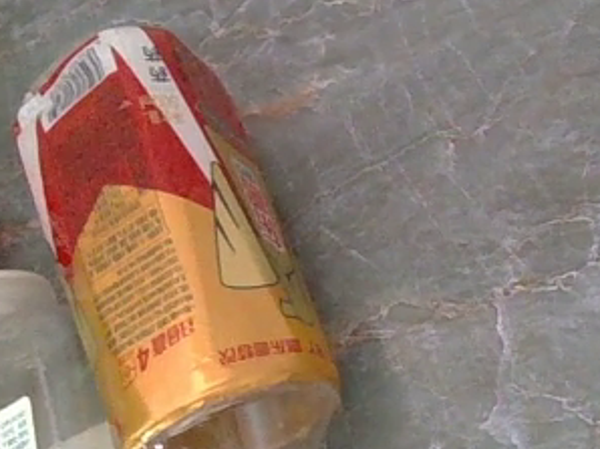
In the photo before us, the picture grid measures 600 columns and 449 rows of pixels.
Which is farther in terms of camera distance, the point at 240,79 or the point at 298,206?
the point at 240,79

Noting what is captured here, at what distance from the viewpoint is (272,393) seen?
8.55 inches

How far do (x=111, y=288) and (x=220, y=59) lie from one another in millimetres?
135

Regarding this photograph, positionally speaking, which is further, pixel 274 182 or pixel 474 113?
pixel 274 182

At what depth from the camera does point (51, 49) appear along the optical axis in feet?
1.259

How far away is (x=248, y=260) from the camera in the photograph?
23.3 cm

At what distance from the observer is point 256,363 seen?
0.713 feet

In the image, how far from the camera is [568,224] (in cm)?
24.6

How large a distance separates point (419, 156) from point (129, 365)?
0.122m

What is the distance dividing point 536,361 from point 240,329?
0.299 feet

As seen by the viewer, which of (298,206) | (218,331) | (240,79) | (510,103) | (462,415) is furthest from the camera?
(240,79)

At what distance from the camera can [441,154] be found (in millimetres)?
276

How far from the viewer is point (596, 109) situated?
25.5 centimetres

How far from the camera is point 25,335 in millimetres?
260

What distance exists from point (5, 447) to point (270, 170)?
128 millimetres

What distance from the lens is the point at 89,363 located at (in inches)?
10.12

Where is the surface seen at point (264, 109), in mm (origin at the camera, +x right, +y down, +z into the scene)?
(-13, -46, 317)

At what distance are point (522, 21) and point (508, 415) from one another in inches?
5.58

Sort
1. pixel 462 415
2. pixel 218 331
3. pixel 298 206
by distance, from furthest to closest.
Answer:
pixel 298 206, pixel 462 415, pixel 218 331

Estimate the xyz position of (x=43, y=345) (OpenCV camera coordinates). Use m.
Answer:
(-0.078, 0.037, 0.258)

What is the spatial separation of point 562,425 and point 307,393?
7.7cm

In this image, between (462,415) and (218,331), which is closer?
(218,331)

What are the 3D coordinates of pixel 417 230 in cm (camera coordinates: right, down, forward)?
(4.1, 0.2, 26.9)
